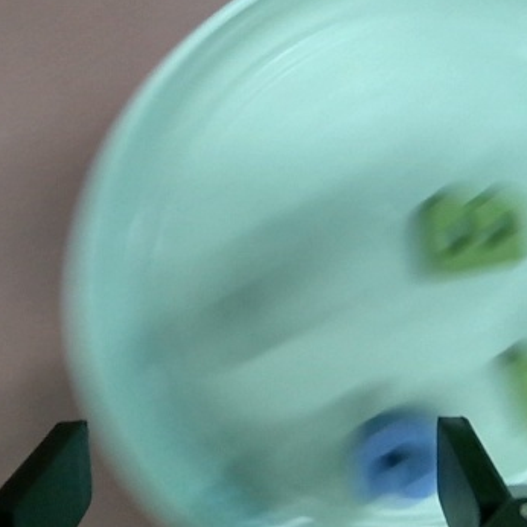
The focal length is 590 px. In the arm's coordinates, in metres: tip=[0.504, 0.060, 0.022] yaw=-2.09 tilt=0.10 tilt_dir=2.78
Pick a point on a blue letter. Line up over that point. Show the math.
Blue letter: pixel (398, 456)
Spot straight below the gripper: (265, 387)
Gap right in the image ≈ 0.043 m
Gap up in the image ≈ -0.025 m
Image right, in the arm's axes = (cos(yaw), sin(yaw)) = (cos(-2.09), sin(-2.09)) = (-0.496, -0.868)
Image up, in the arm's axes = (-sin(yaw), cos(yaw)) = (0.868, -0.496)
Move = gap right * image right + gap up * image up = 0.043 * (-0.496, -0.868) + (-0.025) * (0.868, -0.496) = (-0.043, -0.025) m
Target = tip + move = (0.504, 0.060) + (-0.043, -0.025) = (0.461, 0.035) m
Distance to move = sqrt((-0.043)^2 + (-0.025)^2) = 0.050 m
Lined up already (within 0.02 m)? 0.050 >= 0.02, so no
